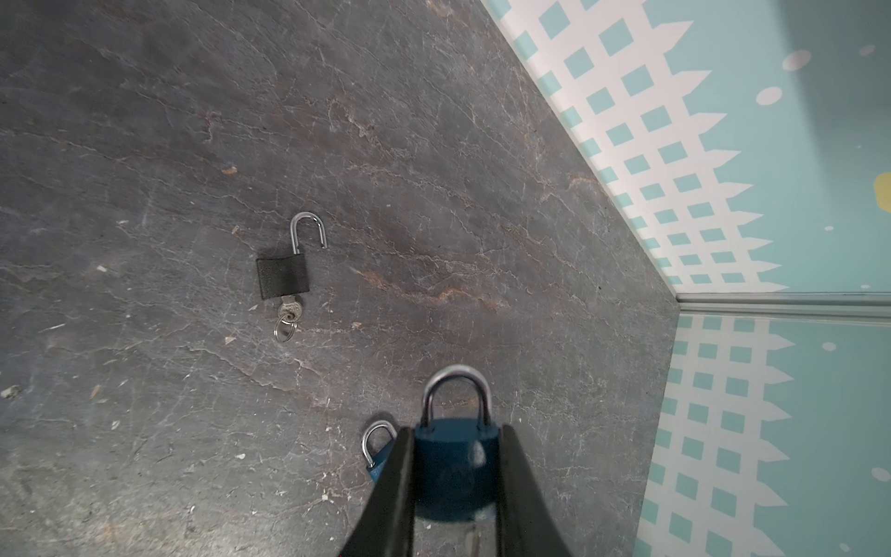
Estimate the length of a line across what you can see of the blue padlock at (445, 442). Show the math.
Actual size ≈ 2.3 cm
Edges: (414, 442), (497, 444)
Size in pixels = √((497 − 414)² + (444 − 442)²) = 83 px
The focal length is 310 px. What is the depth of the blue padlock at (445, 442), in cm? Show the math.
Depth = focal length × actual size ÷ size in pixels = 310 × 2.3 ÷ 83 = 8.6 cm
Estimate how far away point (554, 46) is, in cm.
41.7
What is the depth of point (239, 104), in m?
0.228
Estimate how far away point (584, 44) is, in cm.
40.1
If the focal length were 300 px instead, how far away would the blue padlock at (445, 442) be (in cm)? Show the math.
Depth = focal length × actual size ÷ size in pixels = 300 × 2.3 ÷ 83 = 8.3 cm
